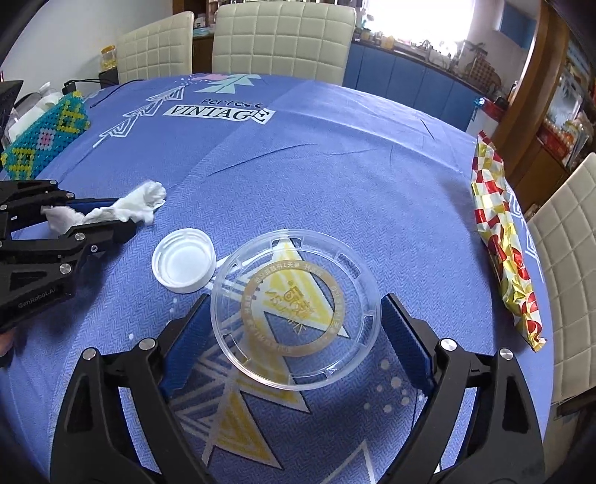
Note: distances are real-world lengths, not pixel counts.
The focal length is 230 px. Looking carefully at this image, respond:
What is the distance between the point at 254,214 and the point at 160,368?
0.382 feet

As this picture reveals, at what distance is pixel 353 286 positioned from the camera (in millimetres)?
132

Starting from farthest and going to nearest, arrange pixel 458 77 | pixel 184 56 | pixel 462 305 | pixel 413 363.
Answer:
pixel 458 77, pixel 184 56, pixel 462 305, pixel 413 363

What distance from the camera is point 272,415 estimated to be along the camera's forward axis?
0.087 m

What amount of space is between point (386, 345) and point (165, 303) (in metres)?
0.128

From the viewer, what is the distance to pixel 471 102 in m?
1.765

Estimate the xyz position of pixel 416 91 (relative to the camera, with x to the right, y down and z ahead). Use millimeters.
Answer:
(1399, -1727, 2022)

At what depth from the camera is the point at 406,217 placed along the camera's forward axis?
17.0 cm

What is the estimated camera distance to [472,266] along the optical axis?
0.484ft

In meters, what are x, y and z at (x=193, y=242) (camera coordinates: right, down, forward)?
(-0.063, 0.002, 0.130)

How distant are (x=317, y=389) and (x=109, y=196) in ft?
0.741

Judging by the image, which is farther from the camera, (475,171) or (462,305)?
(475,171)

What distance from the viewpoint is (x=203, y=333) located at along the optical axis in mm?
97

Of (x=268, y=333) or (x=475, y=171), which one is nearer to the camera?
(x=268, y=333)

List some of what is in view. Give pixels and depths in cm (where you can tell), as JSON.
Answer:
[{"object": "white plastic cap", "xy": [183, 265], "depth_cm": 12.4}, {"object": "tissue box cover", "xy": [45, 136]}, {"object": "clear round plastic lid", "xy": [296, 309]}, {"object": "red-and-gold foil wrapper", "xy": [499, 238]}]

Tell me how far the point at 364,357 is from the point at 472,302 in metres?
0.097

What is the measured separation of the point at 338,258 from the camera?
14.3 centimetres

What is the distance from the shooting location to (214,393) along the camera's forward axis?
3.55 inches
